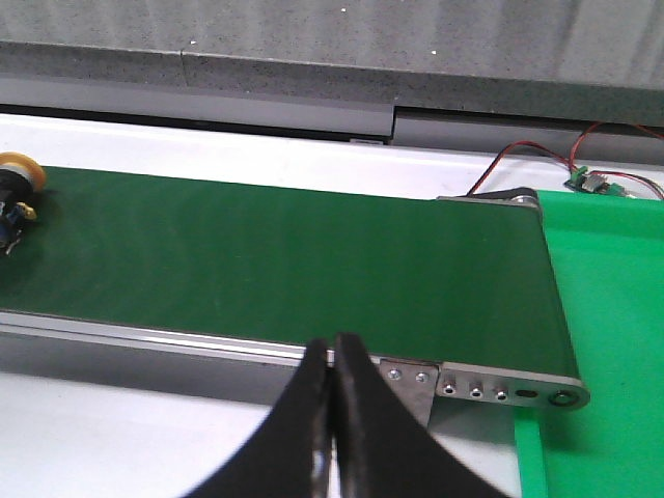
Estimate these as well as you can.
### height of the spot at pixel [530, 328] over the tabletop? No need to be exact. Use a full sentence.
Measured up from the tabletop, the spot at pixel [530, 328] is at 7 centimetres.

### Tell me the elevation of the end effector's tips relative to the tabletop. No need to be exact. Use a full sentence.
The fingertips are 21 centimetres off the tabletop.

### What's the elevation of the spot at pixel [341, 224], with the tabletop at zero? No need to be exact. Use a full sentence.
Measured up from the tabletop, the spot at pixel [341, 224] is at 7 centimetres.

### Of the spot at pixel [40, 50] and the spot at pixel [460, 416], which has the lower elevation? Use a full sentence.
The one that's lower is the spot at pixel [460, 416].

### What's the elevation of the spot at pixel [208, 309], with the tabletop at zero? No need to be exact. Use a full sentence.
Measured up from the tabletop, the spot at pixel [208, 309] is at 7 centimetres.

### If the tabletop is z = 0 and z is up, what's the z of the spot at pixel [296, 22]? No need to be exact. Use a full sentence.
Measured up from the tabletop, the spot at pixel [296, 22] is at 9 centimetres.

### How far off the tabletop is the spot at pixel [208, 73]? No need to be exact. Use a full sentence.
Measured up from the tabletop, the spot at pixel [208, 73] is at 7 centimetres.

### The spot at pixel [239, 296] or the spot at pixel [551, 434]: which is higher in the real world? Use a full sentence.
The one that's higher is the spot at pixel [239, 296].

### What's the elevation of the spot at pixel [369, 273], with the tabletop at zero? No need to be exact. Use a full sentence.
Measured up from the tabletop, the spot at pixel [369, 273] is at 7 centimetres.

